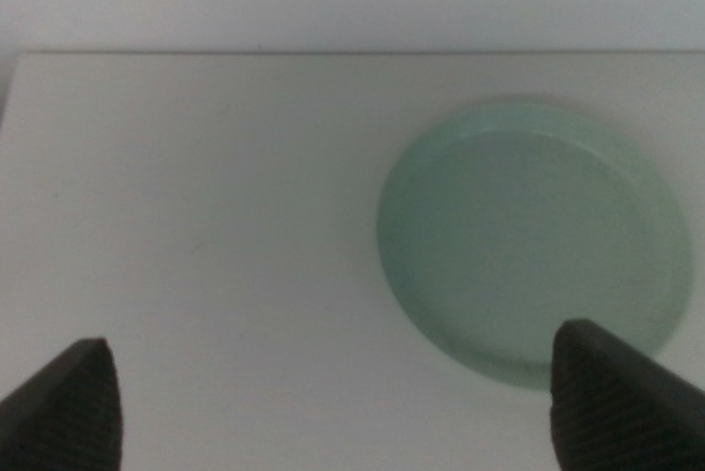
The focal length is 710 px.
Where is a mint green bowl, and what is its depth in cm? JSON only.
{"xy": [534, 238], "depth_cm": 43.4}
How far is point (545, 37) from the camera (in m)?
0.49
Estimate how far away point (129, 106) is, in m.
0.49
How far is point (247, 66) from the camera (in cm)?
50.5
